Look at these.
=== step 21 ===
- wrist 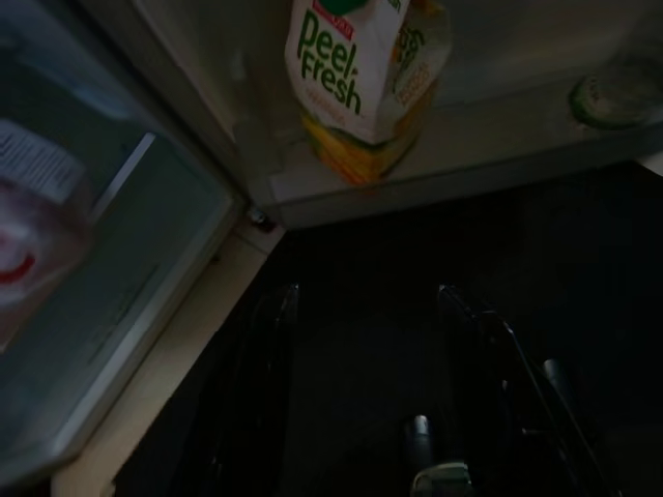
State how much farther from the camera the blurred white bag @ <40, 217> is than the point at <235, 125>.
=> Approximately 6 centimeters.
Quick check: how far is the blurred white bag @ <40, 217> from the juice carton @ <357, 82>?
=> approx 29 centimeters
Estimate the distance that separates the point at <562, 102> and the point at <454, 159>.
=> ~10 centimeters
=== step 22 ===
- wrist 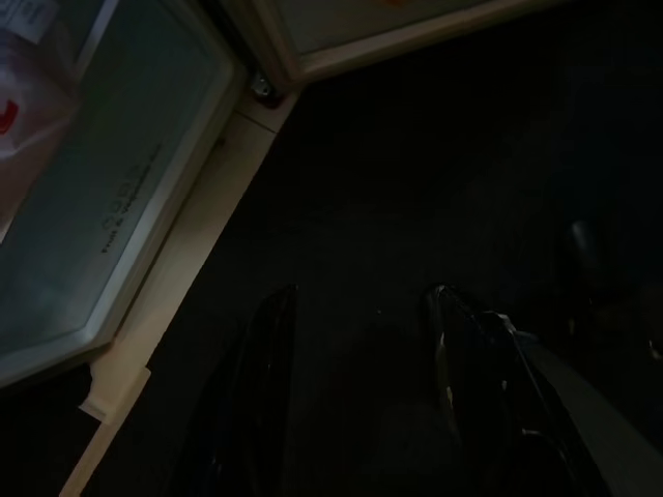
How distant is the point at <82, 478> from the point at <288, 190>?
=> Just about 56 centimeters.
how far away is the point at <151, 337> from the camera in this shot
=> Close to 65 centimeters.
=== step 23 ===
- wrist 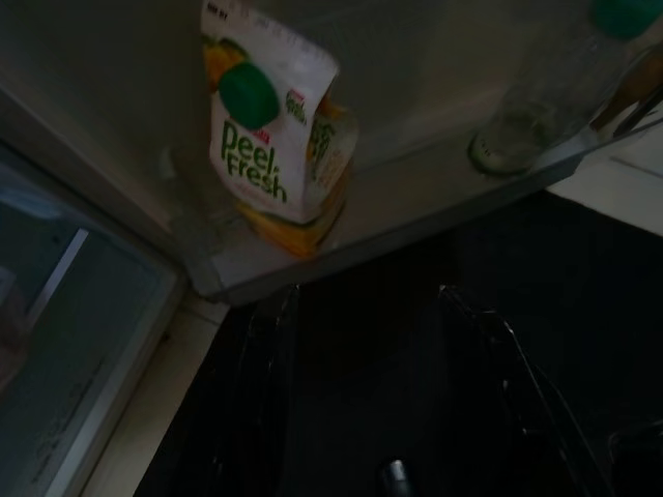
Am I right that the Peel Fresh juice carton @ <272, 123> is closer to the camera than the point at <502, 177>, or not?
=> Yes.
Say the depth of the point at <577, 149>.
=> About 41 centimeters.
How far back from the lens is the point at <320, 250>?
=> The point at <320, 250> sits about 37 centimeters away.
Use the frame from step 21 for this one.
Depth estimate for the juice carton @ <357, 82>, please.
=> 20 centimeters or so.
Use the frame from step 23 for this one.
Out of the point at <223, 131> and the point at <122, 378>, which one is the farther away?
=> The point at <122, 378> lies farther out.
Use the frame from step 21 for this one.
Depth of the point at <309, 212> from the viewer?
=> 37 centimeters from the camera.
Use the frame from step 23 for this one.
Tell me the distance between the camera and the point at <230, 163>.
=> Close to 24 centimeters.
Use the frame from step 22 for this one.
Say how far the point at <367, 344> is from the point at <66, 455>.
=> Around 51 centimeters, point to point.
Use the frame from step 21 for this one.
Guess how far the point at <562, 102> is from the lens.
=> Looks like 34 centimeters.
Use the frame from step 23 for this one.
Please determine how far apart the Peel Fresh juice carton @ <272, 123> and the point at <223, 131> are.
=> Around 4 centimeters, point to point.
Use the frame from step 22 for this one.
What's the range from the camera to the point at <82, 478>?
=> Approximately 66 centimeters.
